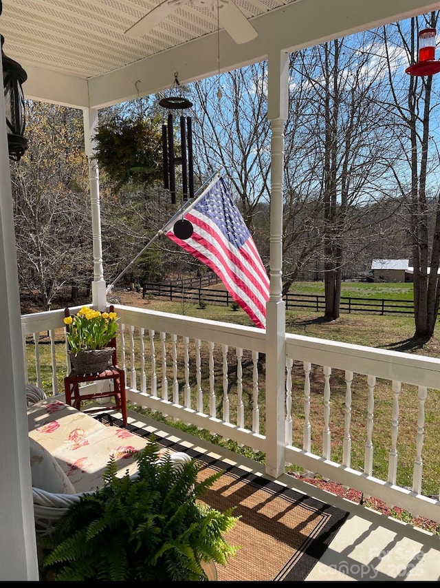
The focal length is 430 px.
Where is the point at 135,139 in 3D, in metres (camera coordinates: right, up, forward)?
(-0.58, 1.06, 2.94)

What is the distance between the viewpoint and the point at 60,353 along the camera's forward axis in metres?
8.09

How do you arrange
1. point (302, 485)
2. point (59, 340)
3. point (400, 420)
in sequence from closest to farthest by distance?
point (302, 485), point (400, 420), point (59, 340)

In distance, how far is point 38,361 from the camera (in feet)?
12.1

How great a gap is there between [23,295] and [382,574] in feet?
25.0

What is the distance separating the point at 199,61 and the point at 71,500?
279 centimetres

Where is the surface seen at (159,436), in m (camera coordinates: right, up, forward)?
(-0.47, -1.12, 3.37)

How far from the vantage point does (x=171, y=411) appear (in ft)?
11.8

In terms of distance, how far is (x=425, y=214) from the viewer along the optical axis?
5715mm

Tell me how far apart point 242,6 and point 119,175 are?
131 centimetres

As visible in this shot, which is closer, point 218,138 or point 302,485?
point 302,485

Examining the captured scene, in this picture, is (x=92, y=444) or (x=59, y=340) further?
(x=59, y=340)

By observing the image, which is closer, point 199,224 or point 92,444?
point 92,444

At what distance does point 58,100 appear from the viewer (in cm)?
359

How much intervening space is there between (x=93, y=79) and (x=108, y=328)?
7.09 ft

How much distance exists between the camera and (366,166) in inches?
235

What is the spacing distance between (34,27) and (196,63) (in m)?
1.07

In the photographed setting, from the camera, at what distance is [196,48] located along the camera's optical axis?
2963 millimetres

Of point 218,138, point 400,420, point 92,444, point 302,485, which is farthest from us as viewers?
point 218,138

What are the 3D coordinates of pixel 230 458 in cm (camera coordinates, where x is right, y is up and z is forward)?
(8, -116, 302)

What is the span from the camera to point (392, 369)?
7.84 feet

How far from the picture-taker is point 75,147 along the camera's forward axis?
771cm

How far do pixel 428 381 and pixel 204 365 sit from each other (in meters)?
5.28
